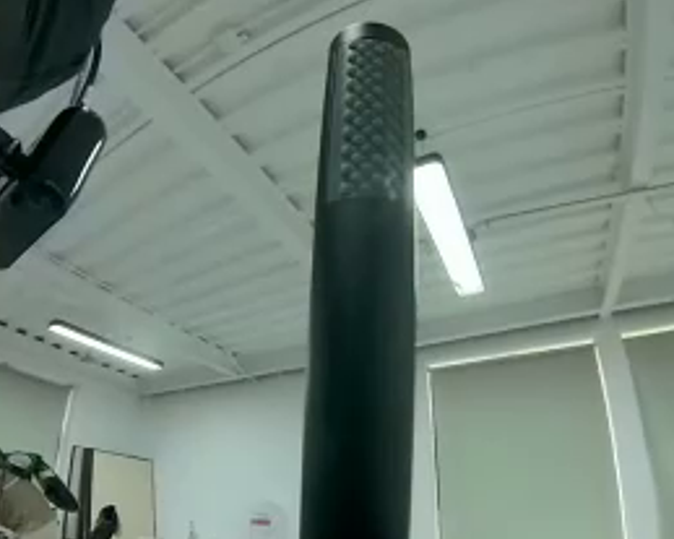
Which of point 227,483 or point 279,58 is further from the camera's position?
point 227,483

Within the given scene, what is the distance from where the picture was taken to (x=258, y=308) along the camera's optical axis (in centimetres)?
368.2

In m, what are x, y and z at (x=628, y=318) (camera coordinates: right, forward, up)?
(2.754, 3.200, -0.353)

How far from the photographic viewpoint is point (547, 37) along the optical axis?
162.0 centimetres

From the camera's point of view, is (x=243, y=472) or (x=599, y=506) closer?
(x=599, y=506)

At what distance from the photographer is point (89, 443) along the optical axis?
4350mm

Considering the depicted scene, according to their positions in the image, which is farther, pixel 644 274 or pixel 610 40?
pixel 644 274

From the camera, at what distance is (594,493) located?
8.620ft

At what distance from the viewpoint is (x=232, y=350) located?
175.57 inches

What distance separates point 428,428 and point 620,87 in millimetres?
3229

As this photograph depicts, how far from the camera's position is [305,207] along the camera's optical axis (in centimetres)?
259.1

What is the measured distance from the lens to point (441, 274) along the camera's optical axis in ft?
10.505

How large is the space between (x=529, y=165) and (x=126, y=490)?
18.217 feet

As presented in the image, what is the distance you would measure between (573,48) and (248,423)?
4577mm

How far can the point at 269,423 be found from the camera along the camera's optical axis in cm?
430.5

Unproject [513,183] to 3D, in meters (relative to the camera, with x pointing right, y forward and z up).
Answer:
(1.087, 2.367, 0.564)

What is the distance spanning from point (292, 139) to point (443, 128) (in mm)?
805

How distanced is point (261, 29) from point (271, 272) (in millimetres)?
1868

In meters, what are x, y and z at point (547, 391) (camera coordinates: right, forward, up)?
(1.995, 3.292, -1.085)

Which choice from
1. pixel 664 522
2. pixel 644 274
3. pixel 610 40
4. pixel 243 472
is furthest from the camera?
pixel 243 472

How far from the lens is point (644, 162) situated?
5.976ft

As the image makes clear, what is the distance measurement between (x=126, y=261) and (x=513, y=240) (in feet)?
9.874

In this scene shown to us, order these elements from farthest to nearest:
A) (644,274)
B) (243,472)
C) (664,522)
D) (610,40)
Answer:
(243,472), (644,274), (664,522), (610,40)
